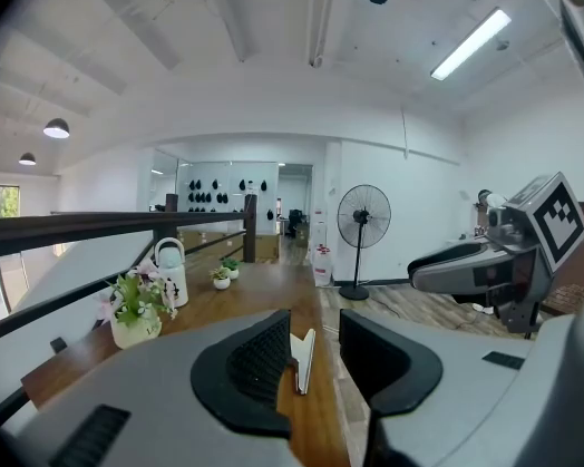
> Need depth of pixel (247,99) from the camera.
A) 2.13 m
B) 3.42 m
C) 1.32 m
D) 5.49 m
A
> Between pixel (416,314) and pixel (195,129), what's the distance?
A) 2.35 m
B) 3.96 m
B
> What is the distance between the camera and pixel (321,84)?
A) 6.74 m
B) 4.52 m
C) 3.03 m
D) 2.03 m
D
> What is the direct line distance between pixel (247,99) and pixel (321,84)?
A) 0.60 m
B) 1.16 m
B
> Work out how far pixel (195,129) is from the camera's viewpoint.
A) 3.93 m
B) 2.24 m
B
